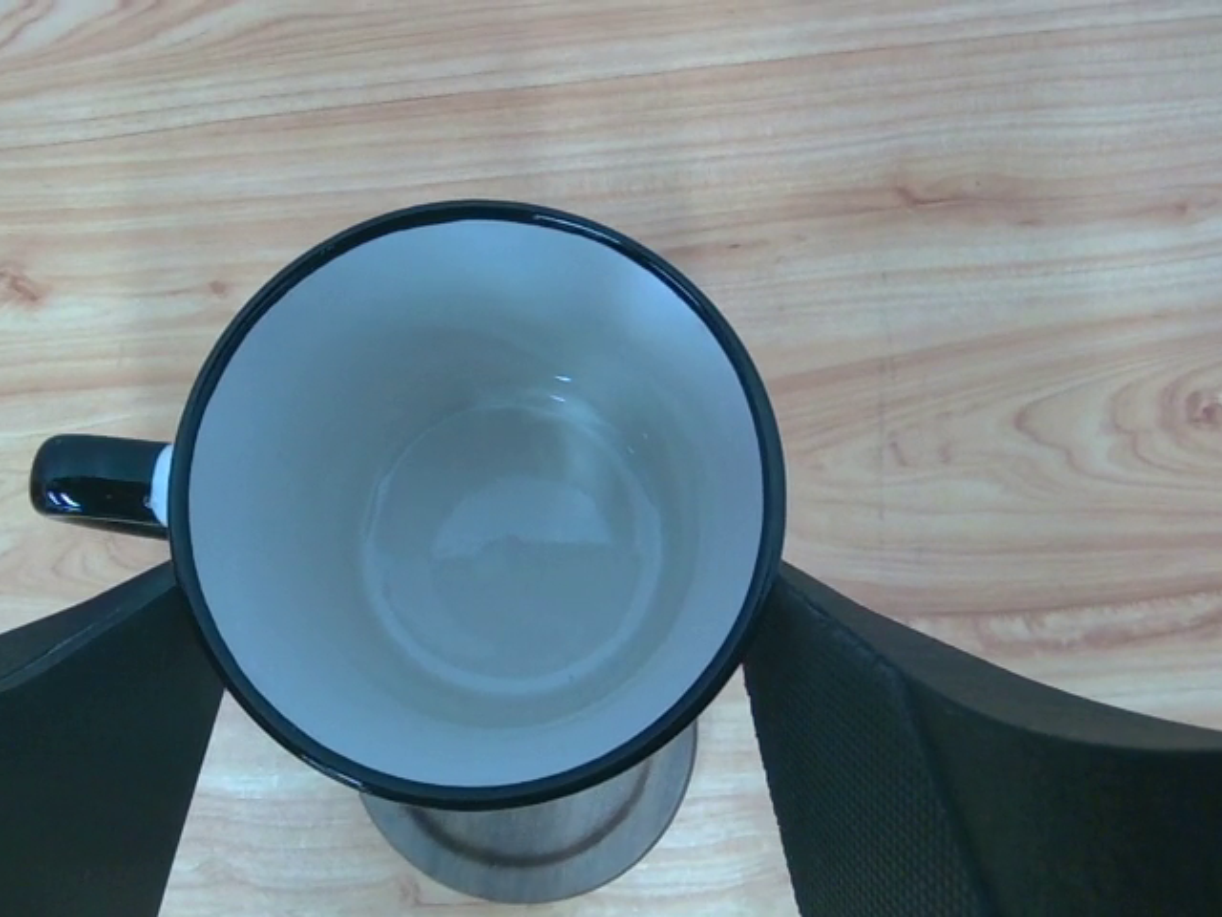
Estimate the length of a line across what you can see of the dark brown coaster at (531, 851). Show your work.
True size ~ 7.3 cm
Edge pixels: (405, 858), (680, 801)
Apparent size = sqrt((680 - 405)**2 + (858 - 801)**2) = 281 px
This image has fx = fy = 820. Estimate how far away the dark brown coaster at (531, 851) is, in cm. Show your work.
Depth = focal length * true size / apparent size = 820 * 7.3 / 281 = 21.3 cm
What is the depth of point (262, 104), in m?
0.225
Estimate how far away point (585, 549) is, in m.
0.137
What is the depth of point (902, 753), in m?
0.082
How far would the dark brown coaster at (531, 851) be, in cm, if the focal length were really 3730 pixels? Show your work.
Depth = focal length * true size / apparent size = 3730 * 7.3 / 281 = 96.9 cm
